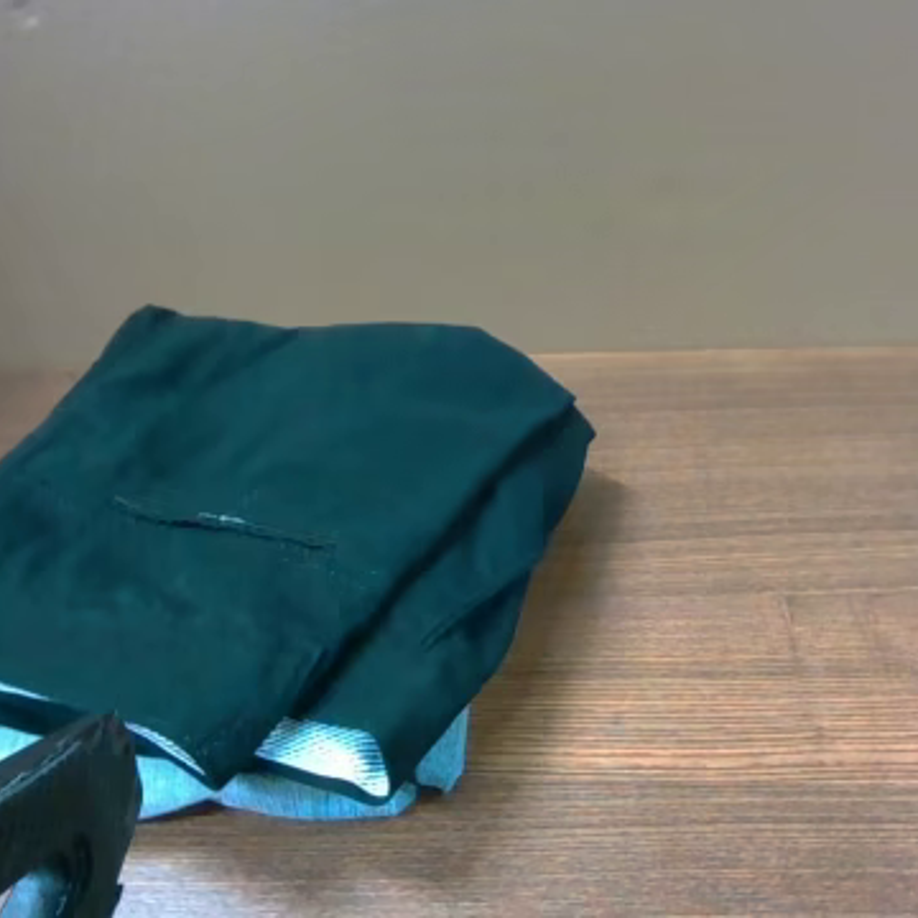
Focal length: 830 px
> L/R offset to the black fabric at (240, 552) from the tips (inches)?
The arm's lateral step to align the jaws with the black fabric at (240, 552) is 4.5 in left.
> How deep is the black fabric at (240, 552) relative to the fingertips, in the gripper's pointing direction (inches)?
Ignoring sideways offset, the black fabric at (240, 552) is ahead of the fingertips along the tool axis by 7.6 in.
